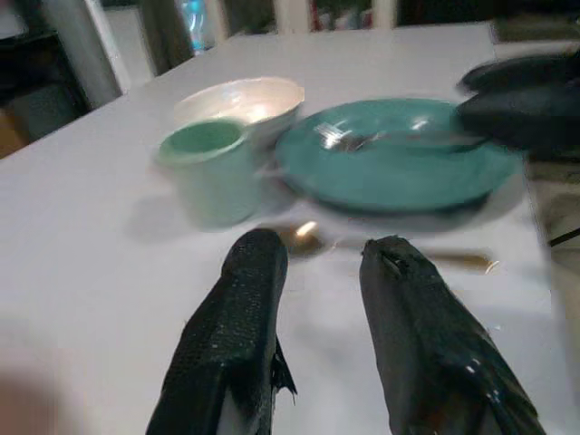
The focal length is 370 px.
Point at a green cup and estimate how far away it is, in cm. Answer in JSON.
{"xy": [208, 158], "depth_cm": 29.6}
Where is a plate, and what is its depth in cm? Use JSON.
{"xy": [391, 176], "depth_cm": 37.1}
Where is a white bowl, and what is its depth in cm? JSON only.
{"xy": [265, 103], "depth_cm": 48.9}
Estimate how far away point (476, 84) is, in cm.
20.3
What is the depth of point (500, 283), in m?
0.261
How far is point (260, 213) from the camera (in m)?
0.361
